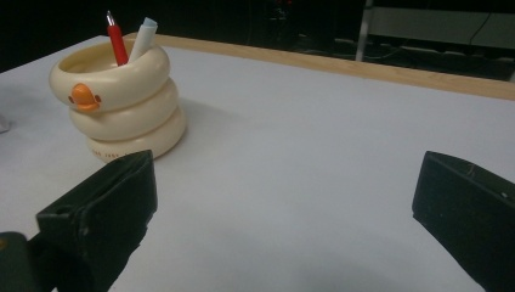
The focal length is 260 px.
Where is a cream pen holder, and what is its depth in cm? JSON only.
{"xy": [120, 99], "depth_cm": 21.7}
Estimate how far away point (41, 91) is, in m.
0.409
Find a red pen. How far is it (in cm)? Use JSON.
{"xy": [113, 28], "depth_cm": 25.6}
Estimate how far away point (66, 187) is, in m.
0.252
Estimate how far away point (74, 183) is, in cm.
25.6
